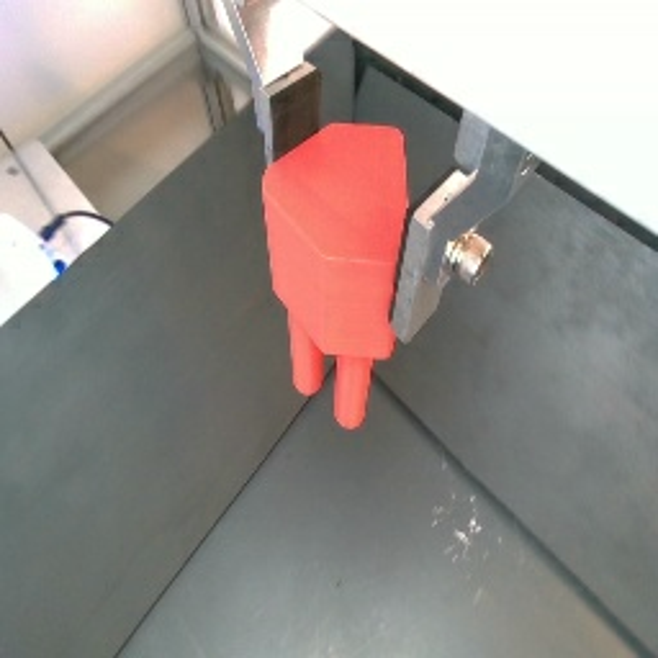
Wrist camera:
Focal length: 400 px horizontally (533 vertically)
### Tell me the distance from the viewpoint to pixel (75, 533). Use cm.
Approx. 31.3 cm.

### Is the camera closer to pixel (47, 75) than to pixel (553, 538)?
No.

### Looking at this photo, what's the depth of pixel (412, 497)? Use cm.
Approx. 38.4 cm.

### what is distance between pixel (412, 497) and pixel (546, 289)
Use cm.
Approx. 18.4 cm.

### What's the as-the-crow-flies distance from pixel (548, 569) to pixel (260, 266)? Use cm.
Approx. 33.0 cm.

